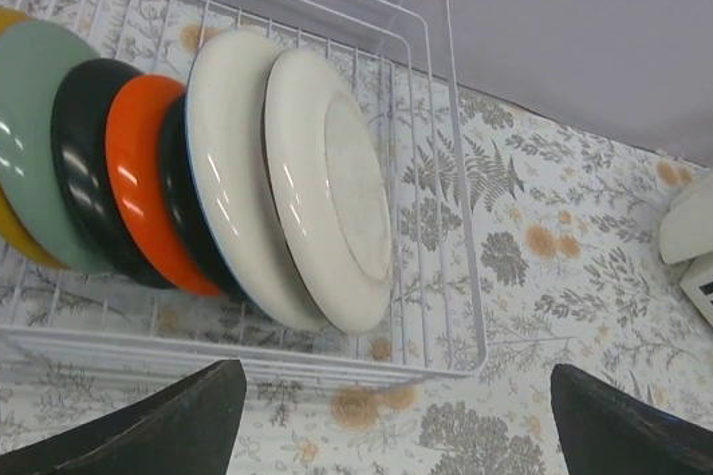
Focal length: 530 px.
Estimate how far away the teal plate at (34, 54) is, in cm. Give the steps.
True span ≈ 13.0 cm
Edges: (35, 20), (50, 253)
Span in the image = √((50 − 35)² + (253 − 20)²) = 233 px
Depth = focal length × true span ÷ span in the image = 530 × 13.0 ÷ 233 = 29.6 cm
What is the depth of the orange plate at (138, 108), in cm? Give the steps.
True span ≈ 12.9 cm
Edges: (136, 76), (173, 284)
Span in the image = √((173 − 136)² + (284 − 76)²) = 211 px
Depth = focal length × true span ÷ span in the image = 530 × 12.9 ÷ 211 = 32.4 cm
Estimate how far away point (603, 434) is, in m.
0.112
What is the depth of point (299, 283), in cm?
31.8
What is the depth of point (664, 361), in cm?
59.9
